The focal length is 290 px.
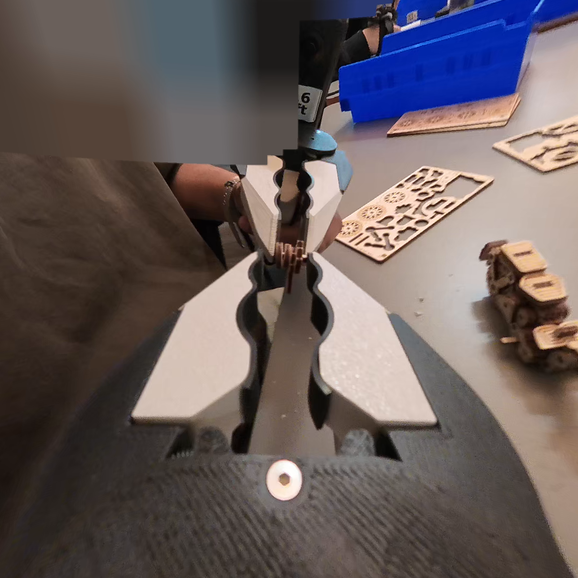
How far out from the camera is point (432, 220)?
0.295 metres

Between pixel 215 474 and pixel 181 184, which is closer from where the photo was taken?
pixel 215 474

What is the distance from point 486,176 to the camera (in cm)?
32.3

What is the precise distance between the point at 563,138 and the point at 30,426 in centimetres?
52.9

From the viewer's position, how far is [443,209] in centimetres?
30.2

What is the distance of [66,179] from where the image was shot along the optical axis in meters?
0.209

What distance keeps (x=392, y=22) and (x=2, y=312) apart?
1.182 metres

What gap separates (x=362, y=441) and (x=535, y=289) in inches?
6.44

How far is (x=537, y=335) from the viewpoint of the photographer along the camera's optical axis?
16.0 cm

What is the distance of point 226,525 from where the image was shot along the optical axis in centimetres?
4.6

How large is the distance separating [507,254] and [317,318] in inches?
5.68

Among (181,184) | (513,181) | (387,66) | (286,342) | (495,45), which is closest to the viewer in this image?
(286,342)

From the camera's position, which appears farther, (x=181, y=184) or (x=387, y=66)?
(x=387, y=66)

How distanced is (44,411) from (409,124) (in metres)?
0.579

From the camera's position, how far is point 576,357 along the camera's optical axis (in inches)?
5.69

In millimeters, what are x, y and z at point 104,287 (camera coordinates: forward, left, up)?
(220, 141, 1)

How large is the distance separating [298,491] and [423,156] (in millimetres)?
454

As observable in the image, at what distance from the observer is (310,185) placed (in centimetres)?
19.8

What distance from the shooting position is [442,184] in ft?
1.093

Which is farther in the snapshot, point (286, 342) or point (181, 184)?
point (181, 184)

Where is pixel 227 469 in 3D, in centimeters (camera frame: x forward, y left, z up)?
(5.2, 1.1, -3.2)

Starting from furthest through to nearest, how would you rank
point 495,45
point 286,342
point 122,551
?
1. point 495,45
2. point 286,342
3. point 122,551

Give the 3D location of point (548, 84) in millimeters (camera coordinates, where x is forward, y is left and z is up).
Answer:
(432, -393, 309)
